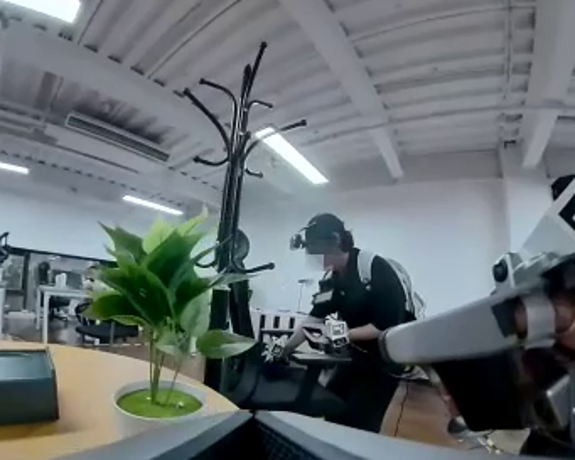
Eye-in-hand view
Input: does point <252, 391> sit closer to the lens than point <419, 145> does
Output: yes
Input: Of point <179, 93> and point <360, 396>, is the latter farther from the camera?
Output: no
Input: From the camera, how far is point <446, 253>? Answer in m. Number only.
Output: 3.01
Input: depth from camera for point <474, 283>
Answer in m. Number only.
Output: 2.77
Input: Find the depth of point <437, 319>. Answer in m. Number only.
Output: 0.15
